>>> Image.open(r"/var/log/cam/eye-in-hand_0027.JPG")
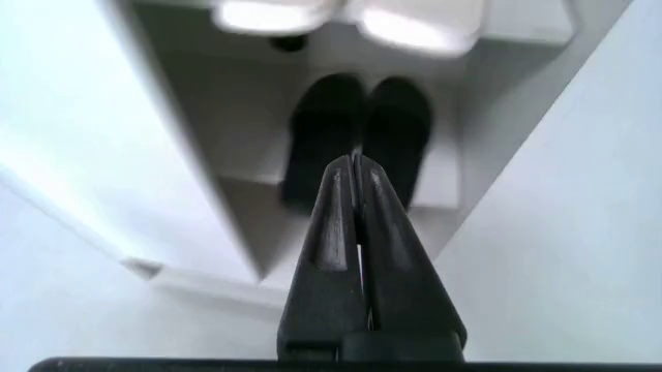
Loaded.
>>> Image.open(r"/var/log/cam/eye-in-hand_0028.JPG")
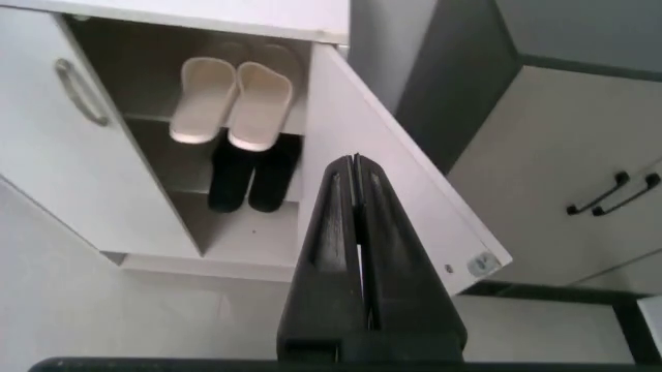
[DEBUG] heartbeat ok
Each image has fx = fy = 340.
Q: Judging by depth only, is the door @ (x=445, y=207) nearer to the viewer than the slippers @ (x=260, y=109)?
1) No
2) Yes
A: 2)
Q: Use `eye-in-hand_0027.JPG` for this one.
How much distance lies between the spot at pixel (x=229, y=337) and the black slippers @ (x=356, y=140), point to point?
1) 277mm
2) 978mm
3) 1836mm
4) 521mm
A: 4)
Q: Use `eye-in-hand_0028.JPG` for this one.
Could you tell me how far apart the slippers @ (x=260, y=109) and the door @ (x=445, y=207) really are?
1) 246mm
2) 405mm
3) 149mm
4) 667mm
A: 2)
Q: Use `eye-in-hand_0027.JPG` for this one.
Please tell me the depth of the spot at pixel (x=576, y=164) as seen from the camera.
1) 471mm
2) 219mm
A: 2)
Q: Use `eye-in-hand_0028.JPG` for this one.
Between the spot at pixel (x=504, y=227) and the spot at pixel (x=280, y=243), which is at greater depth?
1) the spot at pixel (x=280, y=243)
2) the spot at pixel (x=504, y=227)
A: 1)
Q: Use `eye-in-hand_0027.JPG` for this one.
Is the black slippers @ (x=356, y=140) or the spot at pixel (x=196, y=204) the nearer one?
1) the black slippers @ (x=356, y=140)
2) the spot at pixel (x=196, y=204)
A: 2)
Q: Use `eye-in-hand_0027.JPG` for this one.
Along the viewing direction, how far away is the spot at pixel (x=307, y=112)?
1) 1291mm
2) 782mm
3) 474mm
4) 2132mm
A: 3)
